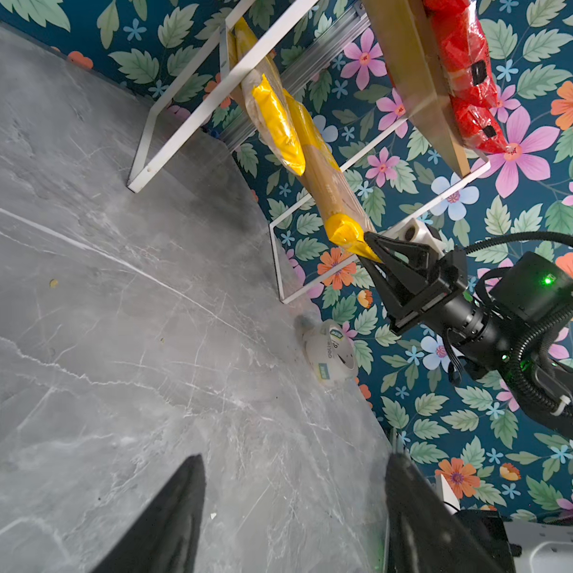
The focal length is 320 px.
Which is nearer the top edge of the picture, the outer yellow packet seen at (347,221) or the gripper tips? the outer yellow packet seen at (347,221)
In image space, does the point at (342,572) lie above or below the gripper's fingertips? below
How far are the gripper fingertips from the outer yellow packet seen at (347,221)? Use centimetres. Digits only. 26.4
